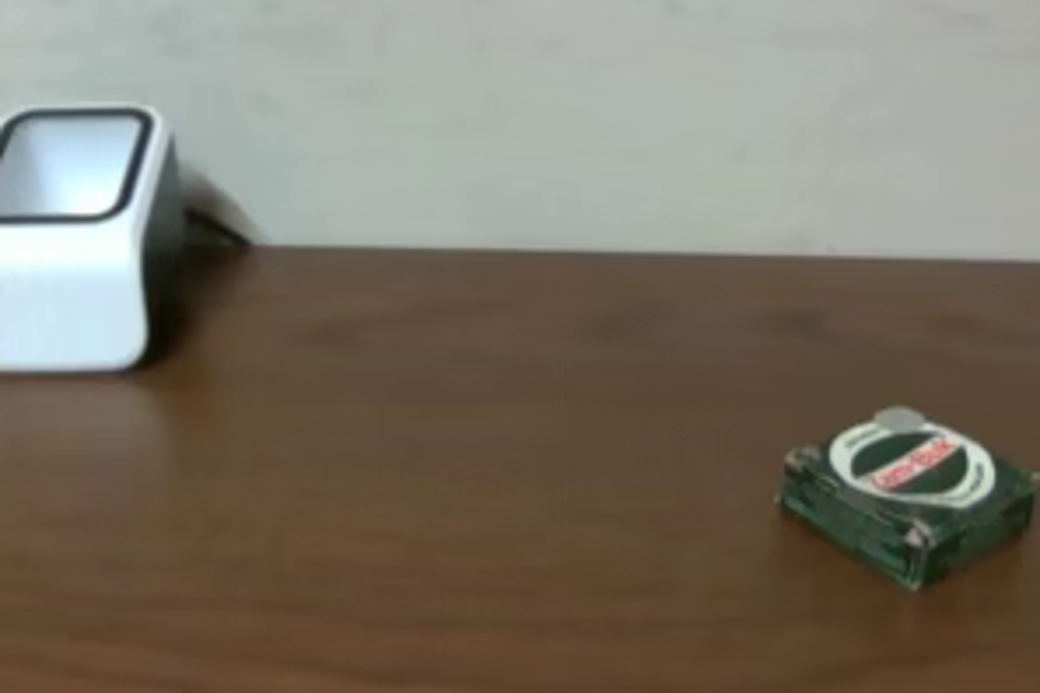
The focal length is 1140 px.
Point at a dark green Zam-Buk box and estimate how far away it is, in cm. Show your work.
Position in the image: (905, 491)
Edges: (812, 445), (1000, 545)
Span in the image = sqrt((1000 - 812)**2 + (545 - 445)**2) = 213 px
Real span ~ 7.1 cm
Depth = focal length * real span / span in the image = 1140 * 7.1 / 213 = 38.0 cm
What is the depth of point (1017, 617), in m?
0.364
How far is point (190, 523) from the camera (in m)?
0.411
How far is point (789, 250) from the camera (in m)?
0.614
